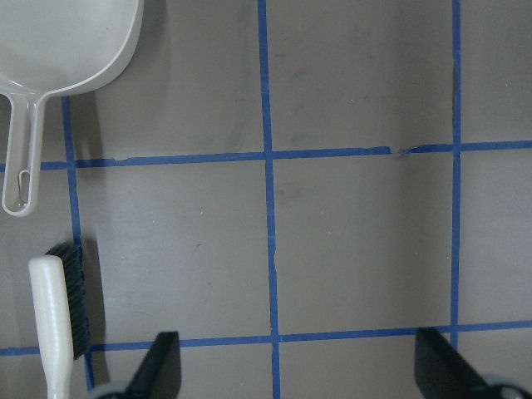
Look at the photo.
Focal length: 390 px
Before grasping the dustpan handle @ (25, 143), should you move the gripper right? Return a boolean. False
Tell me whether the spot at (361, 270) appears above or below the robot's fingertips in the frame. Above
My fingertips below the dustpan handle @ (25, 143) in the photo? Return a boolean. True
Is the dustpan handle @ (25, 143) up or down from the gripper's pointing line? Up
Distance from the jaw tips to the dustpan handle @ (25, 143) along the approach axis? 24.4 cm
